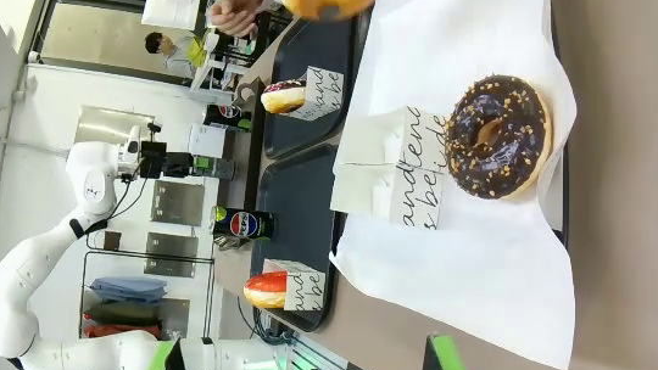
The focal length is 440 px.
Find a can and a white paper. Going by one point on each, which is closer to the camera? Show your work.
Can: pixel (239, 223), depth ≈ 77.1 cm
White paper: pixel (323, 83), depth ≈ 59.1 cm
Compare the depths: 59.1 < 77.1
Answer: white paper
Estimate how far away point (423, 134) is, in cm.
37.7
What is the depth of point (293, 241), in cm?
70.2
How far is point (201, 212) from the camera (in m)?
3.119
